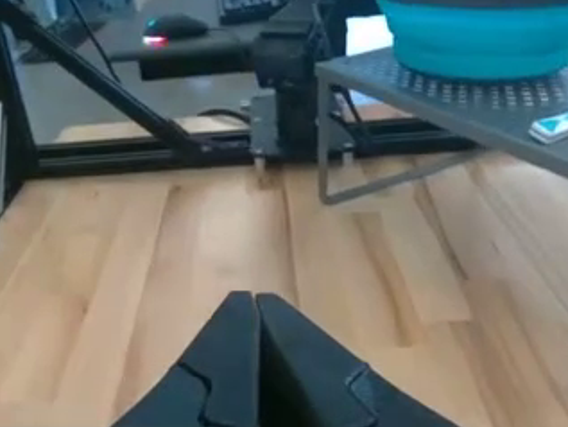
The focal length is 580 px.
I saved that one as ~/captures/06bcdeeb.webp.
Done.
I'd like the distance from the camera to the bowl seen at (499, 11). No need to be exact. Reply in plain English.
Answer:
42 cm, roughly.
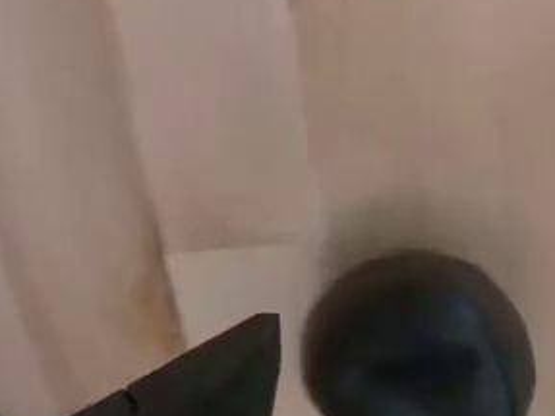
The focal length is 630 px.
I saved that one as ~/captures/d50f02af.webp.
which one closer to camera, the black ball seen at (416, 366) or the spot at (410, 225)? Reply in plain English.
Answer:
The black ball seen at (416, 366) is nearer the lens.
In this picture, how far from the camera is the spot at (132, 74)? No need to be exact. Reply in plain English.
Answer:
Somewhere near 16 cm.
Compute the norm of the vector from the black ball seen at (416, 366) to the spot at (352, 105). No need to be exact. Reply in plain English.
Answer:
approx 7 cm
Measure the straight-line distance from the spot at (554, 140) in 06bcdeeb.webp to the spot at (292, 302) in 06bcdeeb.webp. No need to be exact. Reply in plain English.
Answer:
Somewhere around 23 cm.
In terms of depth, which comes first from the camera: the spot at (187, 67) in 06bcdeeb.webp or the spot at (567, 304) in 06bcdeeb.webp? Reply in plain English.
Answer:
The spot at (567, 304) in 06bcdeeb.webp, it seems.
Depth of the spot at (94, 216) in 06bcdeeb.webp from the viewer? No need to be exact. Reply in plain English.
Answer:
Maybe 64 cm.
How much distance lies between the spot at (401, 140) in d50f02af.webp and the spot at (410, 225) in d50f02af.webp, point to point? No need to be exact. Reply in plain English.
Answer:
The distance is about 2 cm.
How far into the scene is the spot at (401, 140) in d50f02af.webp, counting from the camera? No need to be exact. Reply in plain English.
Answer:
I'd estimate 16 cm.
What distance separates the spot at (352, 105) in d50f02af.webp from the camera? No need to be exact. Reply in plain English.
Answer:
It's 16 cm away.
